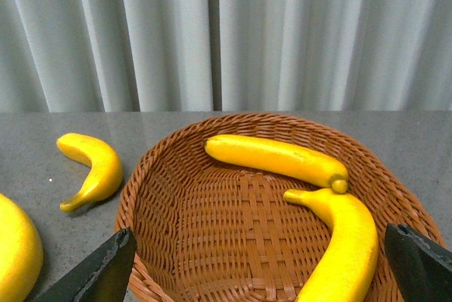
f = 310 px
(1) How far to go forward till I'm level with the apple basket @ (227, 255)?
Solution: about 128 mm
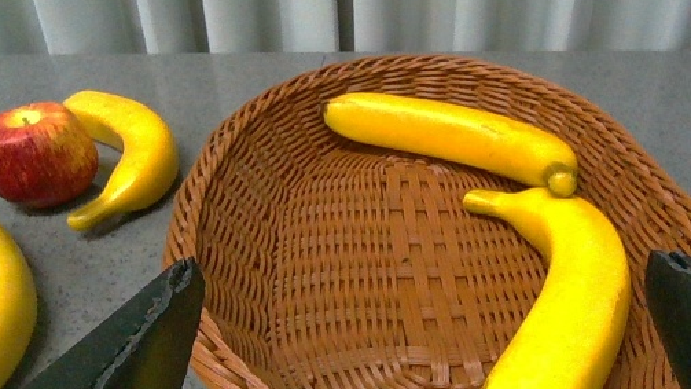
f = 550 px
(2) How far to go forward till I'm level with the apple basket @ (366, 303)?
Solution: about 130 mm
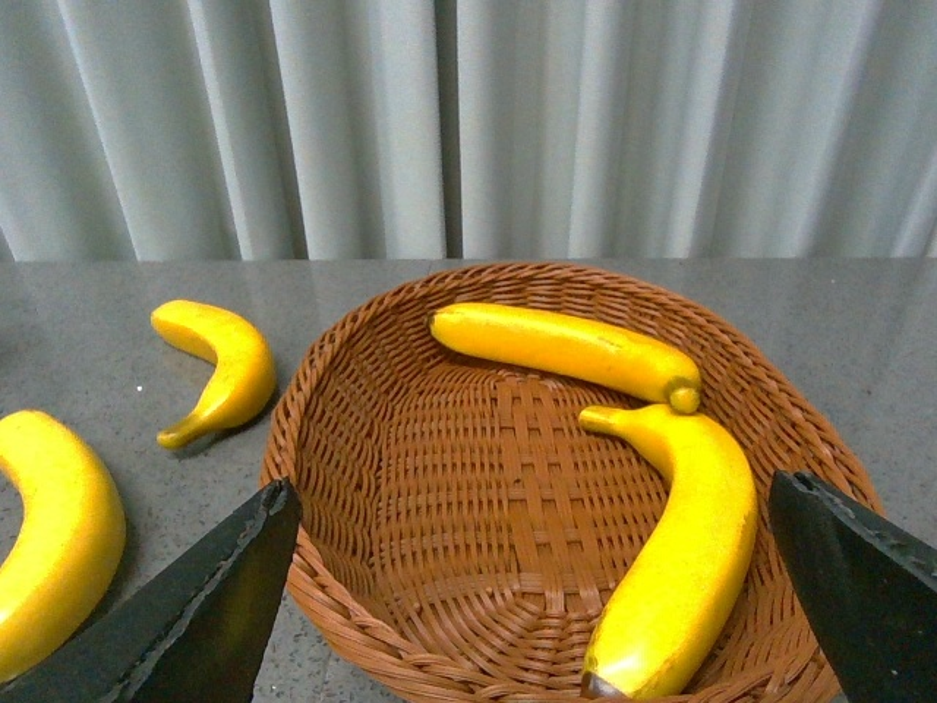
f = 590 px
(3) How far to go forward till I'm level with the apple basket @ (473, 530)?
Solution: about 128 mm
